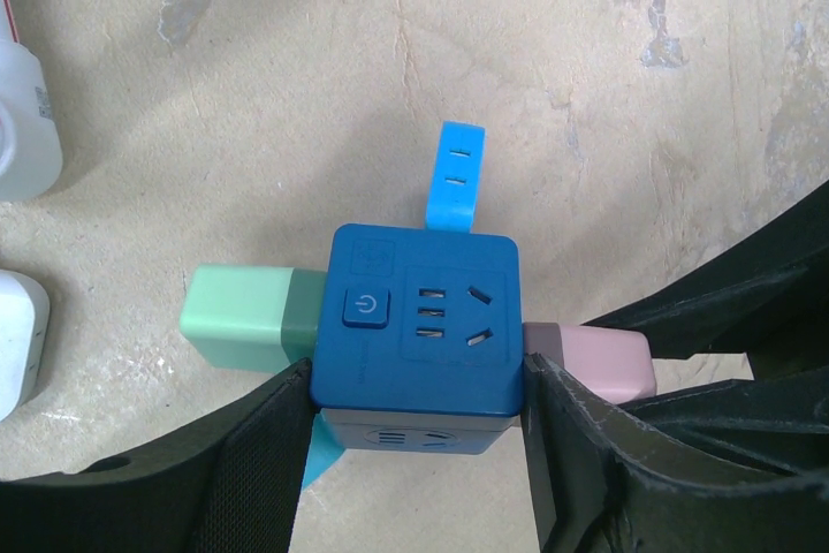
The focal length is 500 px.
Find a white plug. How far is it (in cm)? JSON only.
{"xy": [2, 300], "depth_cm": 16.6}
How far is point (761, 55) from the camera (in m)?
0.307
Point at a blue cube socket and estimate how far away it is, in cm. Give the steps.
Position in the image: (416, 385)
Edges: (318, 333), (522, 345)
Size in the image = sqrt((522 - 318)^2 + (345 - 333)^2) = 204 px
Real size ≈ 5.8 cm
Distance from the camera = focal length * real size / size in the image = 500 * 5.8 / 204 = 14.2 cm
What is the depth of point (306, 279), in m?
0.154
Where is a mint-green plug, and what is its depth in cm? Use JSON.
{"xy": [250, 313], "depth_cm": 14.8}
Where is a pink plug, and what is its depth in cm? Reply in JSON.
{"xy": [602, 354], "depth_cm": 16.0}
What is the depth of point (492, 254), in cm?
15.6
